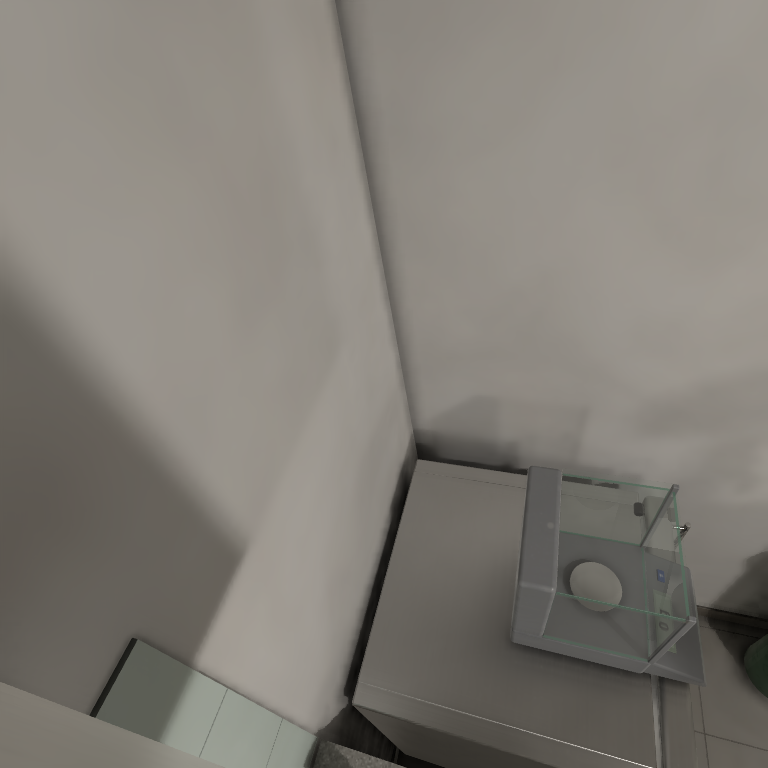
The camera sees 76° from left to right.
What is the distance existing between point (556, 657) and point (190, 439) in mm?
819

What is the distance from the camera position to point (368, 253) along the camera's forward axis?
84.4 cm

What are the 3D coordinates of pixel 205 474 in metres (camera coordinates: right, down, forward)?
(-0.173, 0.087, 0.471)

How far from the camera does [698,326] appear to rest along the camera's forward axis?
84.3 centimetres

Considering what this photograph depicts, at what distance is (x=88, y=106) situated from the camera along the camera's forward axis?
0.32 meters

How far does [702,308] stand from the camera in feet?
2.67

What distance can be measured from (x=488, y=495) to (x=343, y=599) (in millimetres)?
426

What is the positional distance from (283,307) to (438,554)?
716 mm

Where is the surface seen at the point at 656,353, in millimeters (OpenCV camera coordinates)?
(508, -57, 909)

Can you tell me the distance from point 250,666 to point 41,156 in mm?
568

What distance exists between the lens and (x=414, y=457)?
136.2cm

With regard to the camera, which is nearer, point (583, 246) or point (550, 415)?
point (583, 246)

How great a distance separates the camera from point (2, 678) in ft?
0.98

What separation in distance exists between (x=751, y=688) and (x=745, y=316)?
1.38m

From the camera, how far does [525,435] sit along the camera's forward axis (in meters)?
1.20

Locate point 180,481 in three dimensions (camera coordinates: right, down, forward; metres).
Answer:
(-0.183, 0.088, 0.438)

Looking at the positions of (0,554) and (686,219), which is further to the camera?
(686,219)

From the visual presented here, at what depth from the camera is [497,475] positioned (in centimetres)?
117.9

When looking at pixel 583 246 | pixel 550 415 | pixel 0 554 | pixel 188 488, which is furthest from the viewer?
pixel 550 415

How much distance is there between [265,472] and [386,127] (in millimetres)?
534

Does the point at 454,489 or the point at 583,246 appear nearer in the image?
the point at 583,246

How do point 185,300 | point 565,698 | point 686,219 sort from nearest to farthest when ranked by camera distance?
1. point 185,300
2. point 686,219
3. point 565,698

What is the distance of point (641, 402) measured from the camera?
1.01 m
